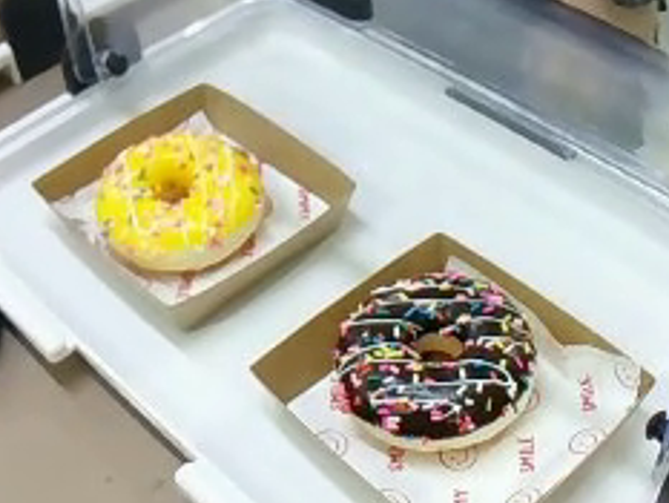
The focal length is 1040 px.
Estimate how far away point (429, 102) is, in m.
0.65
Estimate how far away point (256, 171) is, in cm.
57.8
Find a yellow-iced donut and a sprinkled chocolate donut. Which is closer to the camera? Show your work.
Yellow-iced donut: at (179, 202), depth ≈ 56.8 cm
Sprinkled chocolate donut: at (434, 354), depth ≈ 46.9 cm
Compare the depths: 46.9 < 56.8
Answer: sprinkled chocolate donut
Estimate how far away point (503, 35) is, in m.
0.41
